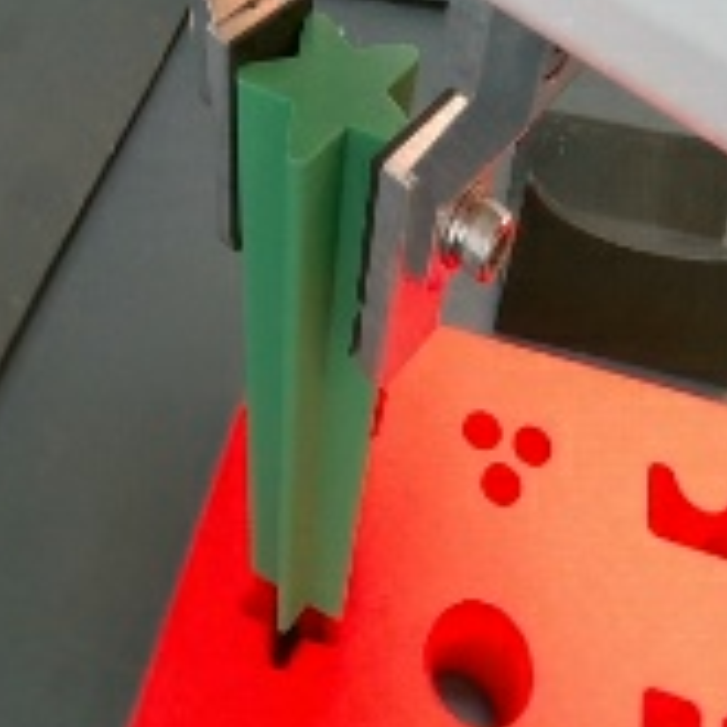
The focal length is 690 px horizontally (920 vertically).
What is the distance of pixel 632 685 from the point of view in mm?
241

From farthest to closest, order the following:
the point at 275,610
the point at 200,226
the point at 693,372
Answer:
1. the point at 200,226
2. the point at 693,372
3. the point at 275,610

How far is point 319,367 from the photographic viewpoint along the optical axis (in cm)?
15.8

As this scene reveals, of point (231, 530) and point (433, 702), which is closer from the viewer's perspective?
point (433, 702)

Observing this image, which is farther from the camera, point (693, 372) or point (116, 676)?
point (693, 372)

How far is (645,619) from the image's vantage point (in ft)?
0.831

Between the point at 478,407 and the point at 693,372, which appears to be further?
the point at 693,372

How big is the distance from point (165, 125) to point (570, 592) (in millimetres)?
344

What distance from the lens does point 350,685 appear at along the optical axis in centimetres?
23.3

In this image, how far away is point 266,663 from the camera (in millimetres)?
235

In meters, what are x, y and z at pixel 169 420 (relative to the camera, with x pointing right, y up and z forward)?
(-0.098, -0.022, 0.341)

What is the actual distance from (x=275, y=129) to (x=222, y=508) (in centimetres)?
15.9

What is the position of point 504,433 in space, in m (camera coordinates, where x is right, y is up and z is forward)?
(0.056, -0.022, 0.289)

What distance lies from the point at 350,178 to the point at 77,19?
0.381 metres

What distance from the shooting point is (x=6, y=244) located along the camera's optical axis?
36.2 cm

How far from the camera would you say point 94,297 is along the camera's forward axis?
1.244 feet

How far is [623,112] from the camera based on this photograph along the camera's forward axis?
0.485 metres

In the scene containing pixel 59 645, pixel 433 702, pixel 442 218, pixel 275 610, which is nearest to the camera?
pixel 442 218

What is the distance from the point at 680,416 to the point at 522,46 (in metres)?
0.228

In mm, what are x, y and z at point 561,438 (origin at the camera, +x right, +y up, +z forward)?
(79, -23, 290)

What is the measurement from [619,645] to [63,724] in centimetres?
21.4

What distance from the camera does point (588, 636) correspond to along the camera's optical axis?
24.9cm

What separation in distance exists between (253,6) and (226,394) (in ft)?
0.764
